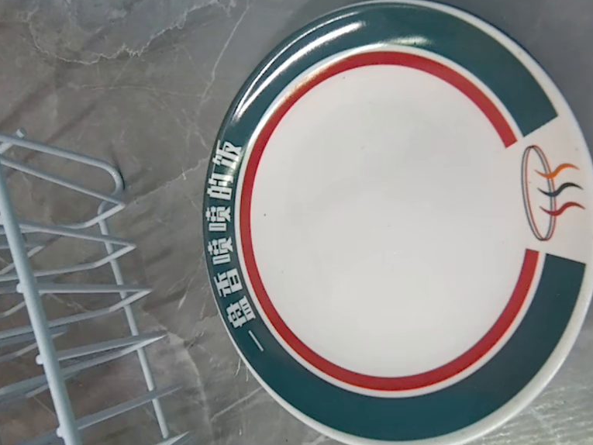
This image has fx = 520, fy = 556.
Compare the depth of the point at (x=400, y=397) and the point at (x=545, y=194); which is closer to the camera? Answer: Of the point at (x=400, y=397) and the point at (x=545, y=194), nearest the camera position is the point at (x=545, y=194).
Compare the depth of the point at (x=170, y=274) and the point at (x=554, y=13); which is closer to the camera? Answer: Of the point at (x=170, y=274) and the point at (x=554, y=13), nearest the camera position is the point at (x=554, y=13).
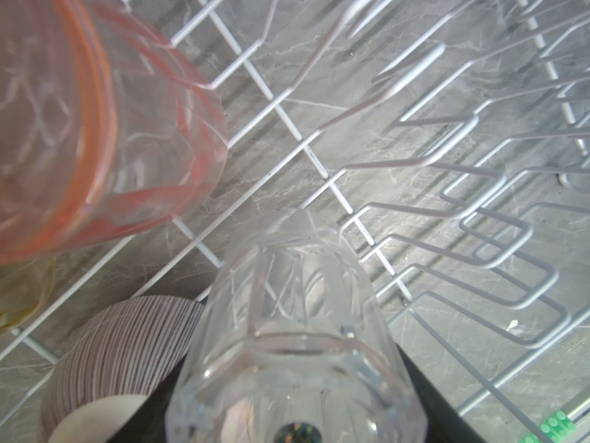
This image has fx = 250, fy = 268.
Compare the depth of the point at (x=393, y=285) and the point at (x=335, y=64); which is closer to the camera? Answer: Of the point at (x=393, y=285) and the point at (x=335, y=64), nearest the camera position is the point at (x=335, y=64).
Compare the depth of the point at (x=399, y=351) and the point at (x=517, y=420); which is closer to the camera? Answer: Of the point at (x=399, y=351) and the point at (x=517, y=420), nearest the camera position is the point at (x=399, y=351).
